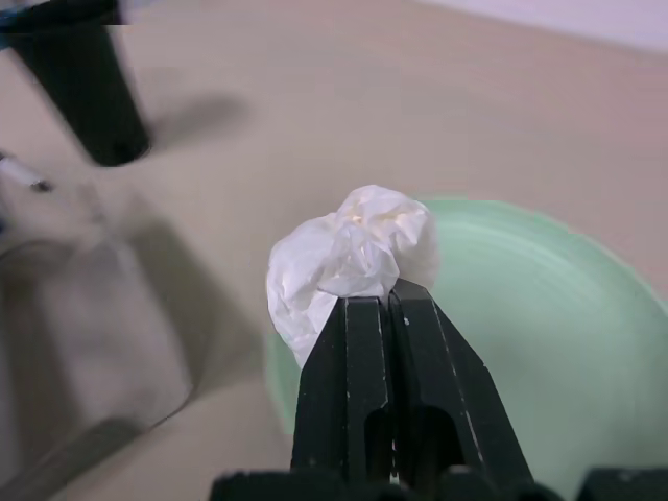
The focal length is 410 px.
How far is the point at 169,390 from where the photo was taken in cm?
20.8

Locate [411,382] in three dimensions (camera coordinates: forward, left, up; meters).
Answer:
(0.066, -0.013, -0.021)

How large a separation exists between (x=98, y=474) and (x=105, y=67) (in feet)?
0.870

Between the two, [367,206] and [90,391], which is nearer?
[367,206]

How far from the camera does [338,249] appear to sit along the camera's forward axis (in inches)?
3.89

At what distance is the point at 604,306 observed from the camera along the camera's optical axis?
0.701 feet

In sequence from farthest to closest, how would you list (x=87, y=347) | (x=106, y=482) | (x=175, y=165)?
(x=175, y=165) → (x=87, y=347) → (x=106, y=482)

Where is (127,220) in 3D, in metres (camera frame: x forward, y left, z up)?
(0.299, 0.147, 0.022)

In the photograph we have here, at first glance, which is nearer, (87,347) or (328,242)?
(328,242)

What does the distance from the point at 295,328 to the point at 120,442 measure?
14.2 cm

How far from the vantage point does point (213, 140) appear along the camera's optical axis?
0.363m

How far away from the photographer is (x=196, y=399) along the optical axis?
205 millimetres

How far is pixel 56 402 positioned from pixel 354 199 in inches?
7.60

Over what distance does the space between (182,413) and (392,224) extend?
0.520 feet

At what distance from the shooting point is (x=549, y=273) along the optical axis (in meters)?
0.231

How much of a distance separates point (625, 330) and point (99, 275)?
11.92 inches

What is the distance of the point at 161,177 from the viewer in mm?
332

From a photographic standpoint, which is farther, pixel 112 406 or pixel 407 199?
pixel 112 406

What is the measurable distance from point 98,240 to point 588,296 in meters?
0.310

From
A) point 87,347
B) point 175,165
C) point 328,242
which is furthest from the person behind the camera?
point 175,165

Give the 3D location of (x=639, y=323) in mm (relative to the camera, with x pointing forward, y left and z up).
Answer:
(203, -156, -36)

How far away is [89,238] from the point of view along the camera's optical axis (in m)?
0.288

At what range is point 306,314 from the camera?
10.4 centimetres
